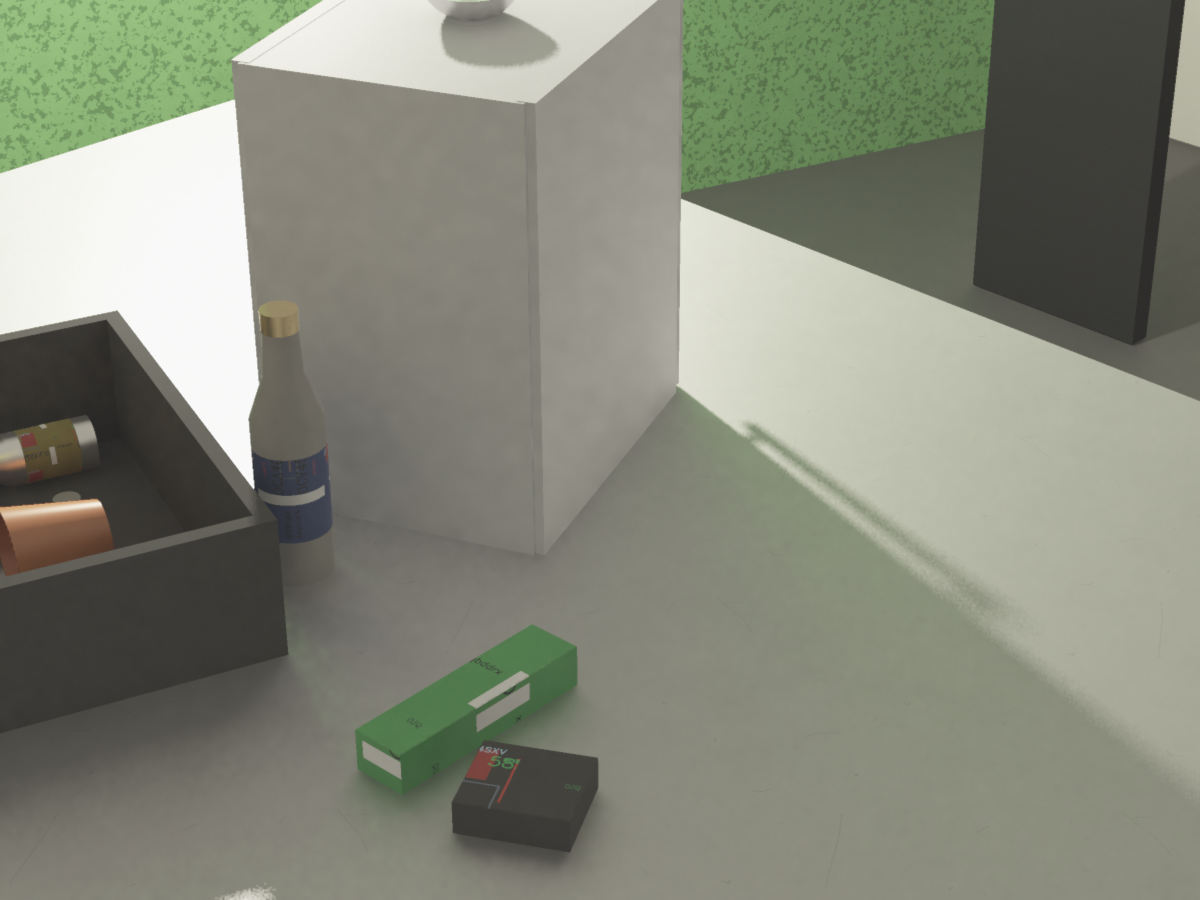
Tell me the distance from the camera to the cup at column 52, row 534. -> 1.87 meters
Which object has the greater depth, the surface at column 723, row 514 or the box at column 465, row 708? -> the surface at column 723, row 514
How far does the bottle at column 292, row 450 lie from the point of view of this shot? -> 1.86 meters
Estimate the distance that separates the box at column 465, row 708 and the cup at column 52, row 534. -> 0.38 meters
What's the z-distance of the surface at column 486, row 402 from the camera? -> 1.91 meters
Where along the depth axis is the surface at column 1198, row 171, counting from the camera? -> 4.80 meters
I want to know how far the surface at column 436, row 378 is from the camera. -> 1.92 meters
